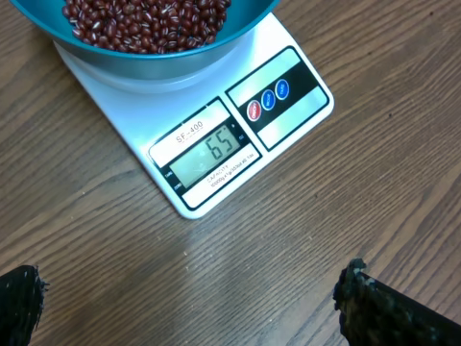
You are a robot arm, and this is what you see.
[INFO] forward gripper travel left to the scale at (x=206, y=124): 14.8 cm
